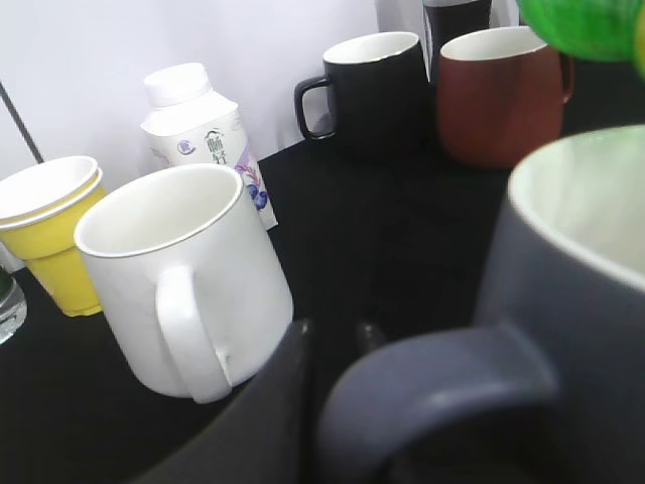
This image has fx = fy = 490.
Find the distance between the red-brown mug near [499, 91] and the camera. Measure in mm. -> Maybe 335 millimeters.
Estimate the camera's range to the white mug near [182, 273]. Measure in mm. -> Close to 201 millimeters.
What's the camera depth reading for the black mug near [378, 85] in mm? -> It's roughly 385 millimeters from the lens.
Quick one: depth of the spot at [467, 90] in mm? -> 346 millimeters or so.
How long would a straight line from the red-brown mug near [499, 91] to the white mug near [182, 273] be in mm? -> ~246 millimeters
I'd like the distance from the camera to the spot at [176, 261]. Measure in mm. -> Close to 204 millimeters.
